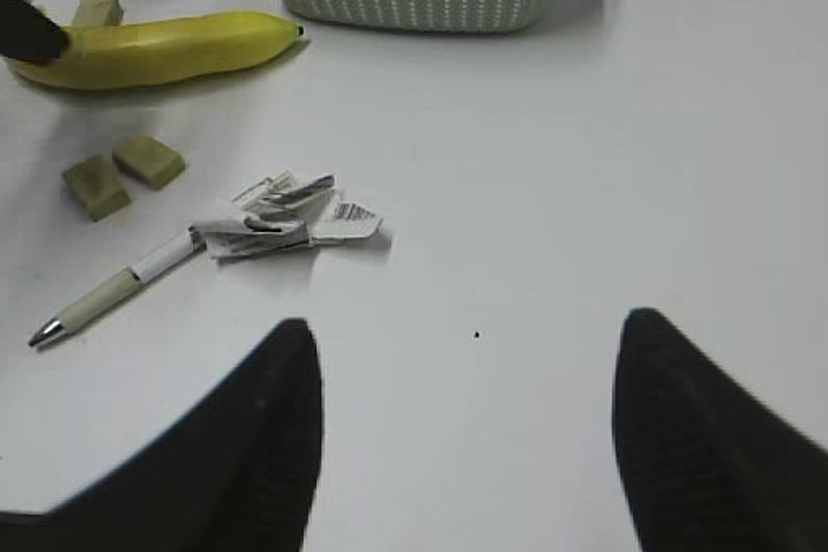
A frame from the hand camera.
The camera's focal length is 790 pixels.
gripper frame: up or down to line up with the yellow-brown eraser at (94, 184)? down
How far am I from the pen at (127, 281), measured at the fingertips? 315 mm
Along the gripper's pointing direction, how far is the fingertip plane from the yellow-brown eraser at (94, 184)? 292 mm
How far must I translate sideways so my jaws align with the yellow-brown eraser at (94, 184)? 191 mm left
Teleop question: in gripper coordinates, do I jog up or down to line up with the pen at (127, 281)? down
